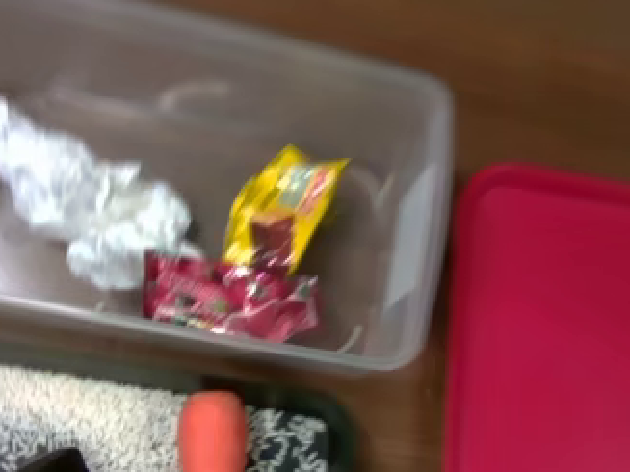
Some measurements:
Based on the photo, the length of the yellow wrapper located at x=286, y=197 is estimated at 8.3 cm.
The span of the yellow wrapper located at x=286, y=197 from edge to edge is 5.5 cm.
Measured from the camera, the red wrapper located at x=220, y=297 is 38.1 cm away.
